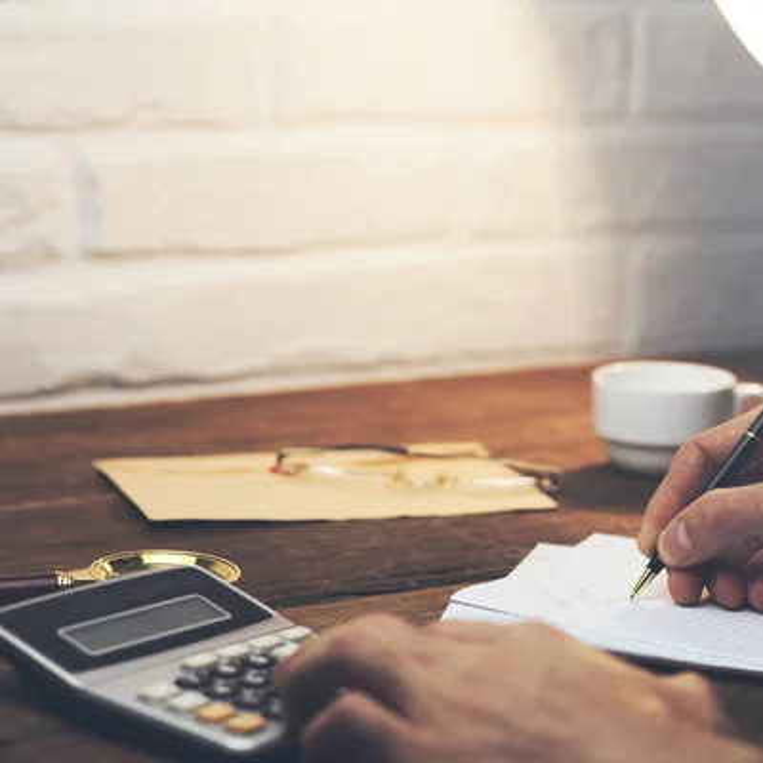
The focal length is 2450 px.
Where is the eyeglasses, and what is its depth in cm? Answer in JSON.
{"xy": [412, 468], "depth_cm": 114.5}
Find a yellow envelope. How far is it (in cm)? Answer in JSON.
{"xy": [315, 489], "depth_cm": 110.6}
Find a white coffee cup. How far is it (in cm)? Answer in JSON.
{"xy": [662, 409], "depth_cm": 113.9}
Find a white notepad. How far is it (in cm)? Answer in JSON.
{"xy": [746, 638], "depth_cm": 92.2}
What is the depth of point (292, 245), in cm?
130.9
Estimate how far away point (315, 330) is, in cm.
132.9
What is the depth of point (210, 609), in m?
0.90
